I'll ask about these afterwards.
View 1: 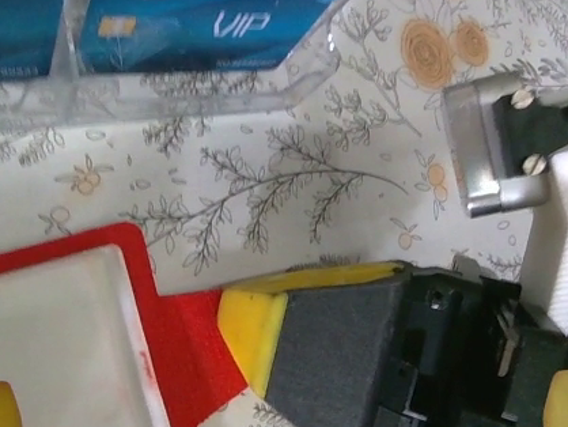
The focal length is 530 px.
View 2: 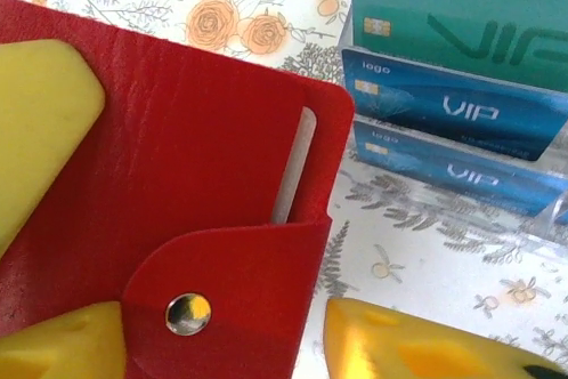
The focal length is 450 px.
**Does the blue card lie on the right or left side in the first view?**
left

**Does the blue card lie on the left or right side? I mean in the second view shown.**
right

